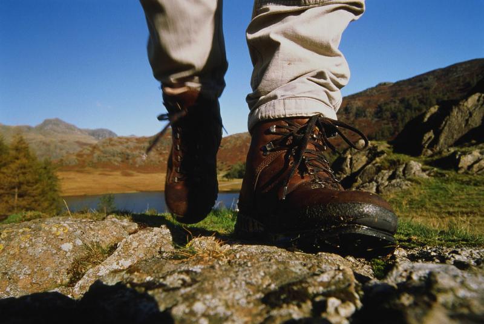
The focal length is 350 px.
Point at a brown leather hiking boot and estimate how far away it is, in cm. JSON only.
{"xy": [307, 191], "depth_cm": 53.7}
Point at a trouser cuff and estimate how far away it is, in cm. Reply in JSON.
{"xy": [289, 110], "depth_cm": 57.0}
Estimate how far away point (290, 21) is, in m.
0.583
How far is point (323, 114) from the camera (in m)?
0.579
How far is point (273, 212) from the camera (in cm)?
55.0
